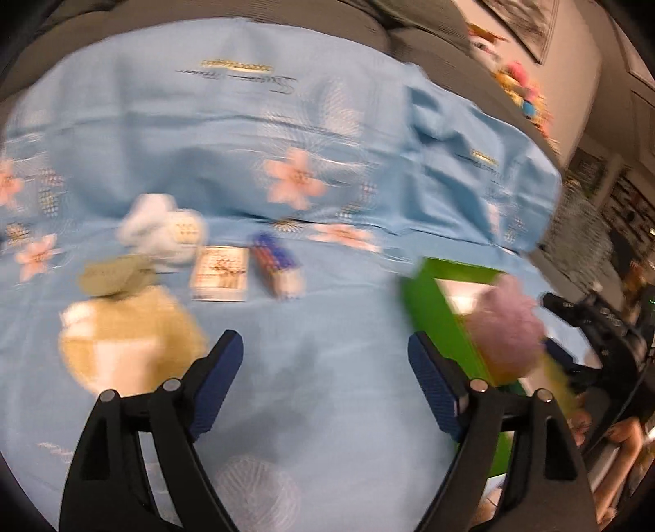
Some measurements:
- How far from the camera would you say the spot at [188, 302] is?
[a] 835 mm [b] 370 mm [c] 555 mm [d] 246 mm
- d
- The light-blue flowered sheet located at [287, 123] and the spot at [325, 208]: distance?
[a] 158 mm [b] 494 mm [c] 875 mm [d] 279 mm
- a
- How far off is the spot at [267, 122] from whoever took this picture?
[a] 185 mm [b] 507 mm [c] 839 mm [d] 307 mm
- d
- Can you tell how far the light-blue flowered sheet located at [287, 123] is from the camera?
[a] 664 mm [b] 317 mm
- b
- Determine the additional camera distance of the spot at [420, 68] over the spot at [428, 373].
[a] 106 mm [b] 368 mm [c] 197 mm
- b
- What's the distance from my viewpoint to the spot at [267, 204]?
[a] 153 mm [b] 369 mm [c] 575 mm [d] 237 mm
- b
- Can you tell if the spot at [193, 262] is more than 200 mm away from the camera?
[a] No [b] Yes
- b
